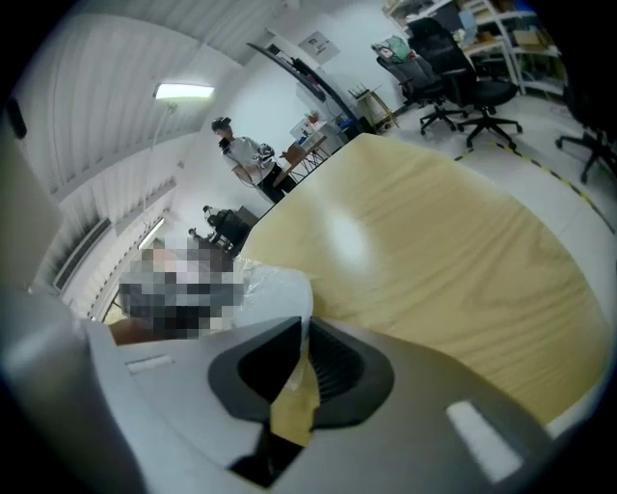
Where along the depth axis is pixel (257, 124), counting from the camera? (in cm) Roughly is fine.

I'd estimate 244 cm.

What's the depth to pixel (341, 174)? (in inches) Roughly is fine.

Roughly 12 in from the viewpoint.

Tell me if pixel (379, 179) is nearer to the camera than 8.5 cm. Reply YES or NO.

NO

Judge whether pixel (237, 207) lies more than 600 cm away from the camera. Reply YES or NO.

NO

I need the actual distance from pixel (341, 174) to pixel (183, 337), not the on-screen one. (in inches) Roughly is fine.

~18 in

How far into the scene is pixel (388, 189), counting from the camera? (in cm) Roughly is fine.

Pixel (388, 189) sits about 17 cm away.

